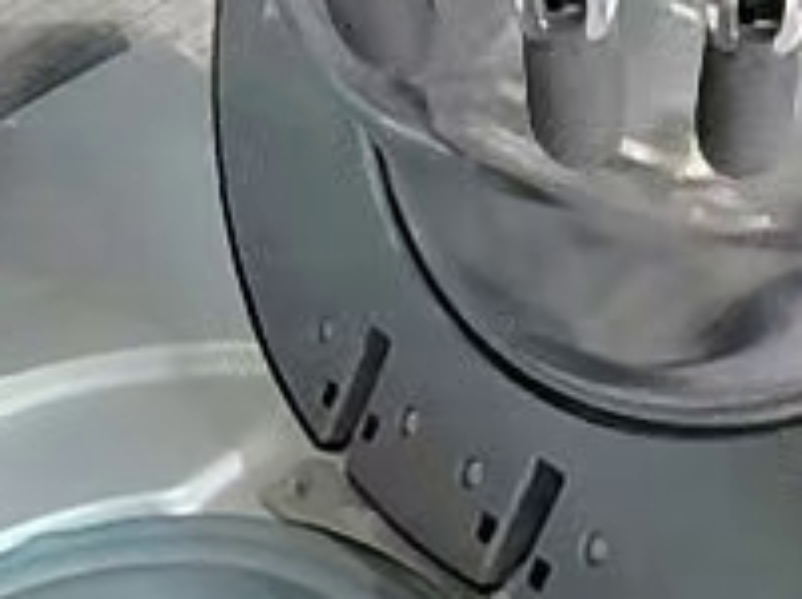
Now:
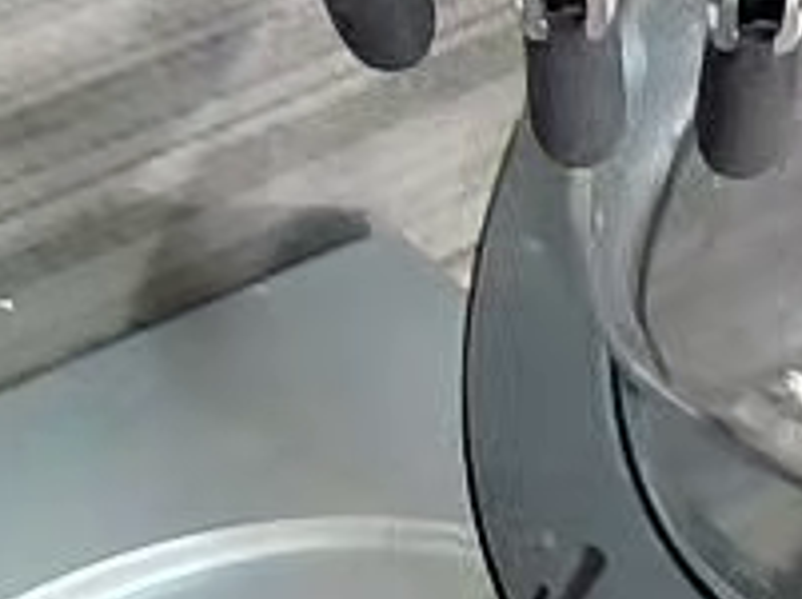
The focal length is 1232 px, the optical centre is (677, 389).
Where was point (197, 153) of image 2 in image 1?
out of view
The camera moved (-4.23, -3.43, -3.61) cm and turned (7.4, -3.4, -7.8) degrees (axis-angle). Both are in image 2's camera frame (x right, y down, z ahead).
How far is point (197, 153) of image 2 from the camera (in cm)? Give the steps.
In image 1: out of view, so can't triangulate
Depth ≈ 63.3 cm
